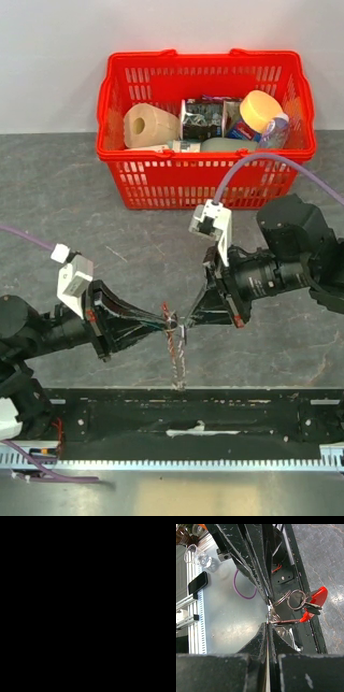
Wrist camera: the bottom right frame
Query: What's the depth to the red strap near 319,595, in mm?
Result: The camera is 185 millimeters from the red strap near 319,595.
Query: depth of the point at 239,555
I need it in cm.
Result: 15.1 centimeters from the camera.
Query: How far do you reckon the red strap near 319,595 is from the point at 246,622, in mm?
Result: It's about 411 millimeters.
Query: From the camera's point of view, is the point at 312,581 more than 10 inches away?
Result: yep
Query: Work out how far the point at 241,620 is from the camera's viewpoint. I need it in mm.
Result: The point at 241,620 sits about 586 millimeters away.
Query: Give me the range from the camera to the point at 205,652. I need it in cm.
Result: 67.0 centimeters or so.
